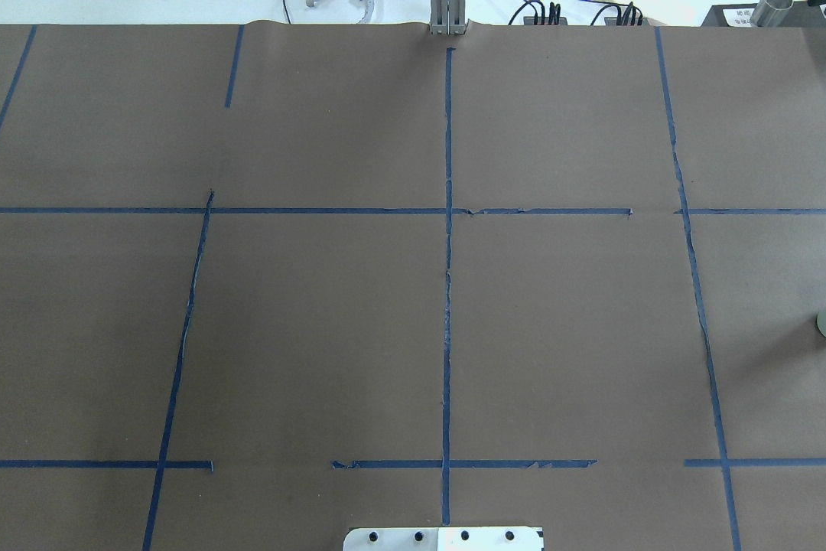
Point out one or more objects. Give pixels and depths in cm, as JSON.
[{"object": "grey aluminium frame post", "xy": [447, 17], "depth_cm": 99.4}, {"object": "metal cup", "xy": [768, 13], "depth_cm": 107.6}]
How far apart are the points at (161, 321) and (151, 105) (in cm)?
41.8
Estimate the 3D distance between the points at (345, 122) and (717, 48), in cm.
71.8
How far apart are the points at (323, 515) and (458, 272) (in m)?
0.401
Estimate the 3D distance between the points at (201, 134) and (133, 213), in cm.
17.7
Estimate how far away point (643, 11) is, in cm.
116.0
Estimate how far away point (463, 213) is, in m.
0.895
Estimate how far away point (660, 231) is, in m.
0.888
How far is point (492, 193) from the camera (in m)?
0.906
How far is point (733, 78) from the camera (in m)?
0.995
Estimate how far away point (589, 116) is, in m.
0.970
